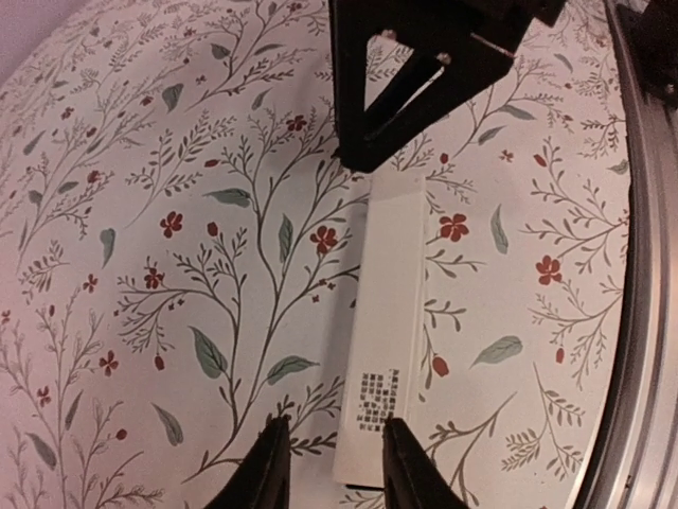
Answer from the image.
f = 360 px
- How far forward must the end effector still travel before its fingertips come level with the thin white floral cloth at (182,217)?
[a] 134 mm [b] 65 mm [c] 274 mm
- [a] 134 mm
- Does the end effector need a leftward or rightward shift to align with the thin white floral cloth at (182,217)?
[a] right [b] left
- [b] left
